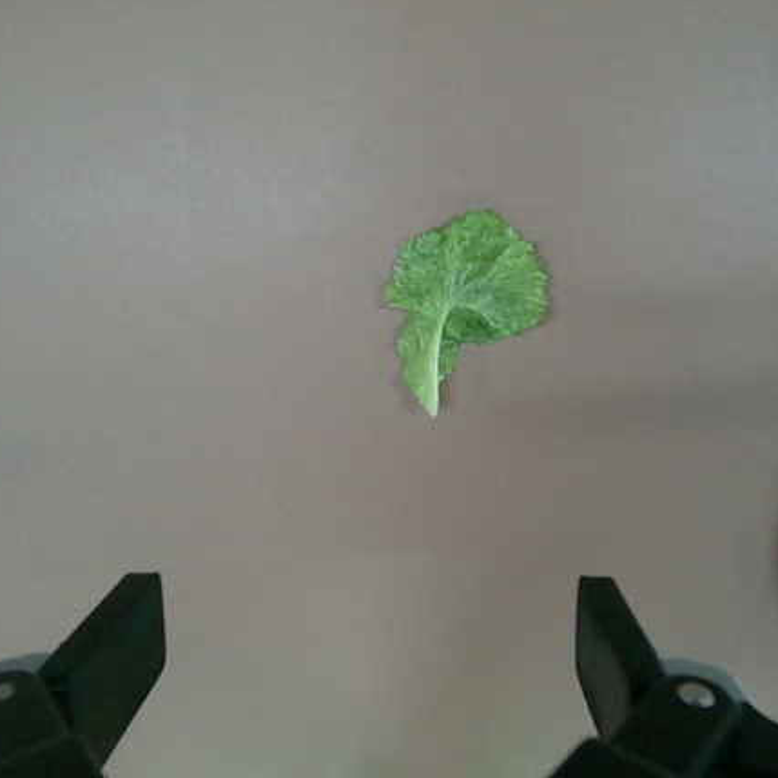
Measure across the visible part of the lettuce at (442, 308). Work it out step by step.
True span ≈ 13.9 cm
Opposite edges: (397, 350), (521, 238)
Span in the image = √((521 − 397)² + (350 − 238)²) = 167 px
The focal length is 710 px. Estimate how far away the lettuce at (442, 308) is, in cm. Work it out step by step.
Distance from the camera = focal length × true span / span in the image = 710 × 13.9 / 167 = 59.1 cm
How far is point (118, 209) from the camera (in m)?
0.594
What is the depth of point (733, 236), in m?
0.584
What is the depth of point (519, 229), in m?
0.588
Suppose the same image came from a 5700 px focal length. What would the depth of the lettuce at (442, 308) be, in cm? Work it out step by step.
Distance from the camera = focal length × true span / span in the image = 5700 × 13.9 / 167 = 474.4 cm
